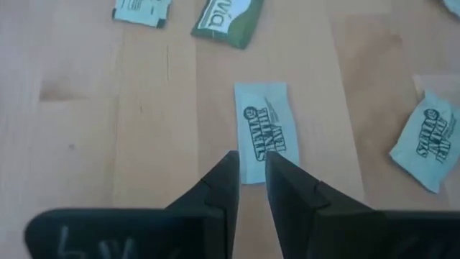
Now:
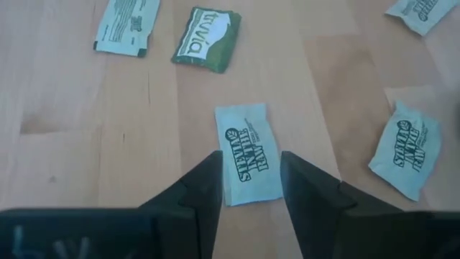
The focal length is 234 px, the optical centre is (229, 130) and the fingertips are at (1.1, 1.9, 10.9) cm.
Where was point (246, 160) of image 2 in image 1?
[264, 139]
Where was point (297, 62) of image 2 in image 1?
[322, 42]
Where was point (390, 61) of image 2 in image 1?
[422, 46]
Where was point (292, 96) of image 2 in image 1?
[314, 78]
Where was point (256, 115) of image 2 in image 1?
[276, 95]
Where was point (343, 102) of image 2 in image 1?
[368, 87]
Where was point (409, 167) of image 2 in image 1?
[432, 158]
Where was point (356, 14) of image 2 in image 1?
out of view
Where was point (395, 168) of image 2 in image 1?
[417, 158]
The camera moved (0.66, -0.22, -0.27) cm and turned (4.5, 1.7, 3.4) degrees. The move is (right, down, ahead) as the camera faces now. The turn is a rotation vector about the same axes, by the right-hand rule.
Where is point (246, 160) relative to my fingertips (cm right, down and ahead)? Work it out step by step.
In image 1: (264, 139)
Lens distortion: small
Without the rotation = (264, 139) rotated by (-4.5, -1.7, -3.4) degrees = (258, 156)
Shift in x = 258 − 246 = 12 px
Pixels from centre = 258 − 229 = 29 px
Depth = (focal length × move right − pixels from centre × move ahead) / shift = (234 × 0.66 − 29 × (-0.27)) / 12 = (154.44 − (-7.83)) / 12 = 162.27 / 12 = 13.5 cm
Right of the camera = (x − centre x) × depth / focal length = (246 − 229) × 13.5 / 234 = 1.0 cm
Down from the camera = (y − centre y) × depth / focal length = (160 − 130) × 13.5 / 234 = 1.7 cm
From the fingertips = (right, down, depth) − fingertips = (1.0, 1.7, 13.5) − (1.1, 1.9, 10.9) = (-0.1, -0.2, 2.6) cm
Between the fingers? no
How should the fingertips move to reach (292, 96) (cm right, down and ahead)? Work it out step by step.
In image 1: (314, 78)
Lens distortion: small, but the parallax is too slight for a reliable depth
Depth by eye ≈ 15.3 cm
Right of the camera = (x − centre x) × depth / focal length = (292 − 229) × 15.3 / 234 = 4.1 cm
Down from the camera = (y − centre y) × depth / focal length = (96 − 130) × 15.3 / 234 = -2.2 cm
From the fingertips = (right, down, depth) − fingertips = (4.1, -2.2, 15.3) − (1.1, 1.9, 10.9) = (3.0, -4.1, 4.4) cm
Between the fingers? no
